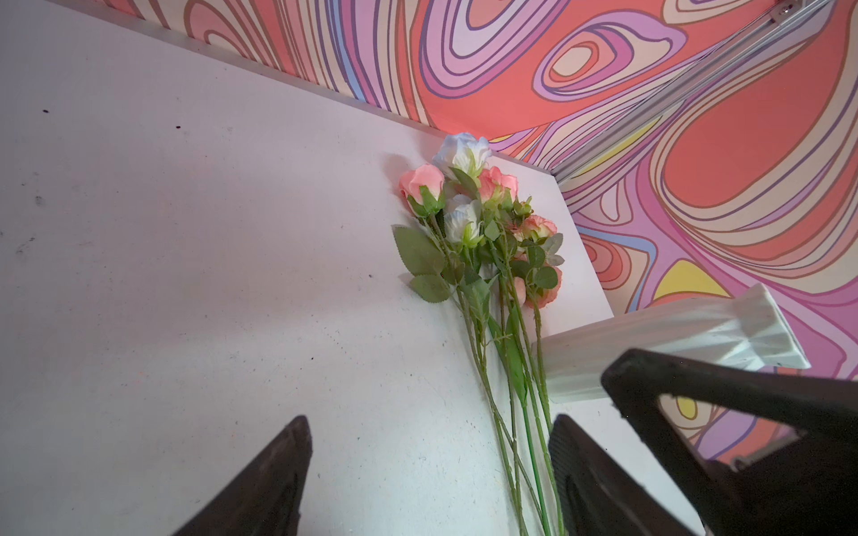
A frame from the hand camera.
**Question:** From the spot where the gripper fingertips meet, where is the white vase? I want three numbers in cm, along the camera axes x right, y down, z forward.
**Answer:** (26.5, 0.5, 16.3)

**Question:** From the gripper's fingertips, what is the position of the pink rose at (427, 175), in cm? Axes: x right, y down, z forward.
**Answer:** (-0.4, -14.9, 26.5)

